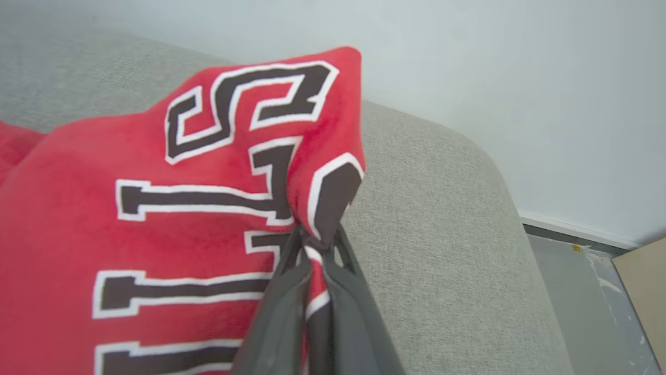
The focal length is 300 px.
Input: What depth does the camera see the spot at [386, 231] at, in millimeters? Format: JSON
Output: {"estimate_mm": 217}
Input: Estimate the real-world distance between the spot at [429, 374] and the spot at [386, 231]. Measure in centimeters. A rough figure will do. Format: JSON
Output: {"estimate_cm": 9}
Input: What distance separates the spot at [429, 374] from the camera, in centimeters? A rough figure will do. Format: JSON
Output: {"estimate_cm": 17}
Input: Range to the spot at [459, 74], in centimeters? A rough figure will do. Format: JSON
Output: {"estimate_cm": 47}
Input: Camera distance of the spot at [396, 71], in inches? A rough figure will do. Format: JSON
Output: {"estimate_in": 18}
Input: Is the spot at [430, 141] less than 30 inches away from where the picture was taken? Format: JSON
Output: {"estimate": true}
